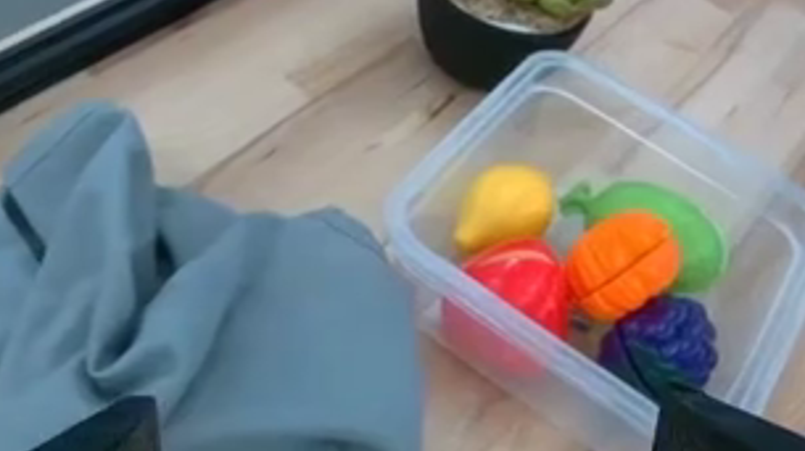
<question>Determine if the grey cloth at (170, 299) sits right or left of the orange toy pumpkin in the picture.</question>
<answer>left</answer>
<question>Looking from the orange toy pumpkin in the image, is the purple fruit at (669, 333) up or down?</question>
<answer>down</answer>
<question>Assess: is the orange toy pumpkin too wide for a finger spread of 3.4 cm?</question>
<answer>Yep</answer>
<question>Could you check if the grey cloth at (170, 299) is to the left or right of the purple fruit at (669, 333) in this image?</question>
<answer>left</answer>
